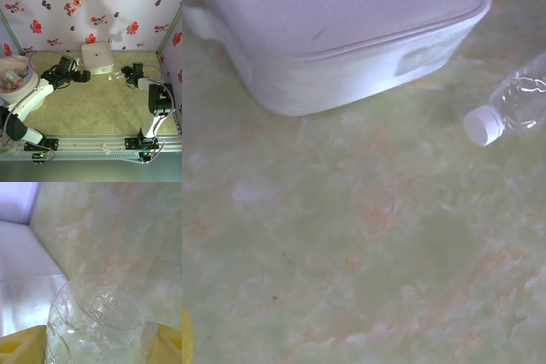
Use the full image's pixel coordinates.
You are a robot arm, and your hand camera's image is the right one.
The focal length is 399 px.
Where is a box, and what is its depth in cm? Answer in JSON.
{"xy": [334, 19], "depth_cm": 29.3}
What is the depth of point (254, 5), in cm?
27.7
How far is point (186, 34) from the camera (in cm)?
35.4
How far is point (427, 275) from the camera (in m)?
0.352
